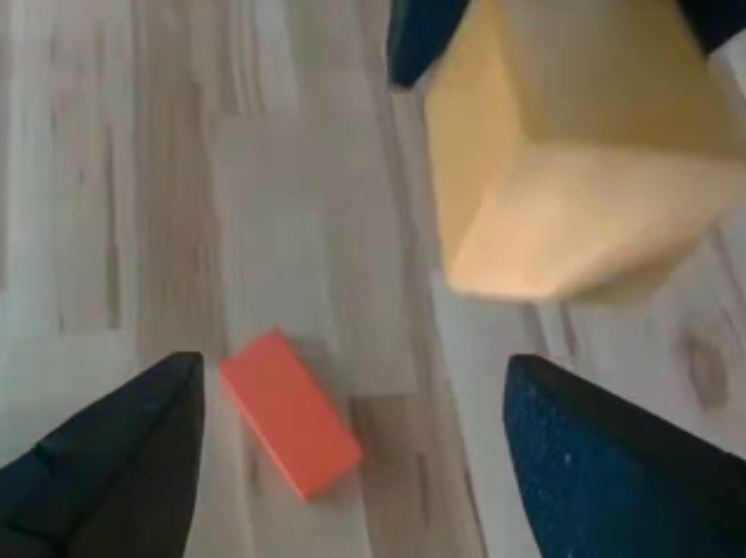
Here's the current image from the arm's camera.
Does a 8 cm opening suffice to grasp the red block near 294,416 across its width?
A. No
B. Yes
B
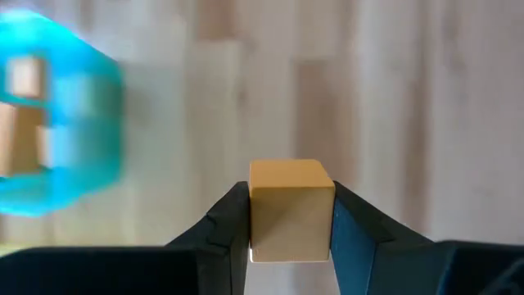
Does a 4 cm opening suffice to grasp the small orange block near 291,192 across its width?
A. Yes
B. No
A
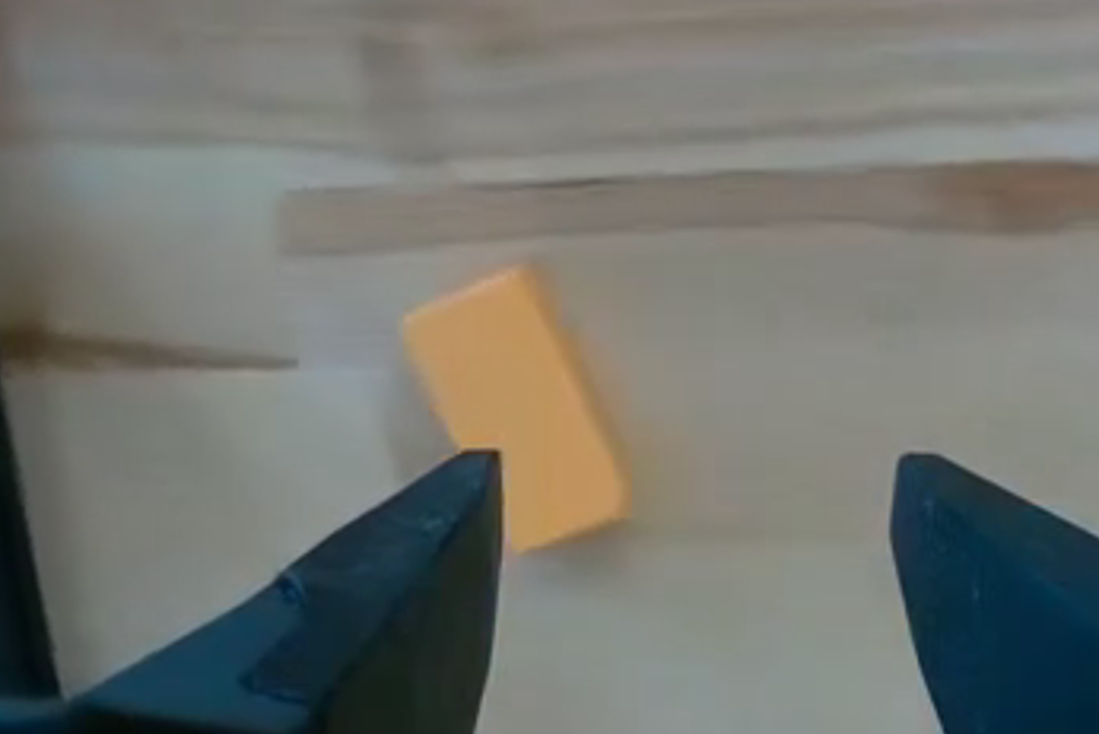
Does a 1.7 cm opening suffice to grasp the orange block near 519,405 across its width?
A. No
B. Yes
A
